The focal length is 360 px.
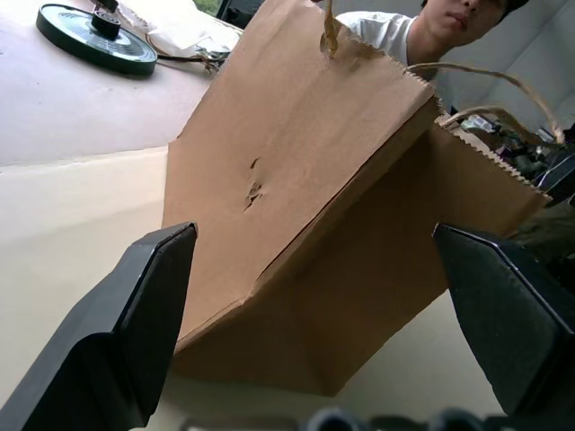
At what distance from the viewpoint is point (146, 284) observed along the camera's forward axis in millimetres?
67

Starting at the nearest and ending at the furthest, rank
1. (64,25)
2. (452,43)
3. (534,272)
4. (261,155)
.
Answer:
(534,272) < (261,155) < (64,25) < (452,43)

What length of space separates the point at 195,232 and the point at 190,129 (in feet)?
0.597

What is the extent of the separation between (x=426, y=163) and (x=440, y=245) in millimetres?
28

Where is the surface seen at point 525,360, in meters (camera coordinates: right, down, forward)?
(0.046, 0.027, 0.067)

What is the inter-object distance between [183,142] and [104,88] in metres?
0.130

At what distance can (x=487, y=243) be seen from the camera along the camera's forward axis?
80 millimetres

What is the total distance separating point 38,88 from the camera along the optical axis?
0.270 m

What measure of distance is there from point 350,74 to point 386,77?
0.064ft

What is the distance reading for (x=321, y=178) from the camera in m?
0.109

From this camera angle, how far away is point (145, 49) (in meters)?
0.413

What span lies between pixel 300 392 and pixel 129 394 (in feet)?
0.394

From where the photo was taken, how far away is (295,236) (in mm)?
106

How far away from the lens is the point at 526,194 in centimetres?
11.2

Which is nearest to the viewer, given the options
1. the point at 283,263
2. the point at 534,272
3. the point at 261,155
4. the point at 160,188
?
the point at 534,272

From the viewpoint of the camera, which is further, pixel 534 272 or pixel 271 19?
pixel 271 19

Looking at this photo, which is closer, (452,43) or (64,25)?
(64,25)

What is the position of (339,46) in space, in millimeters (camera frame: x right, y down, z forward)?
(20, -68, 136)

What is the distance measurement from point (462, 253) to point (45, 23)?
17.05 inches

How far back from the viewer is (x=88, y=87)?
310 mm

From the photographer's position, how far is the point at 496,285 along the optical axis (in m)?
0.075

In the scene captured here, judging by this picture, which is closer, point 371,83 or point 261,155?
point 371,83

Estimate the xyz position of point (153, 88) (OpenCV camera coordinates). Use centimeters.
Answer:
(-14.4, -14.0, 37.4)
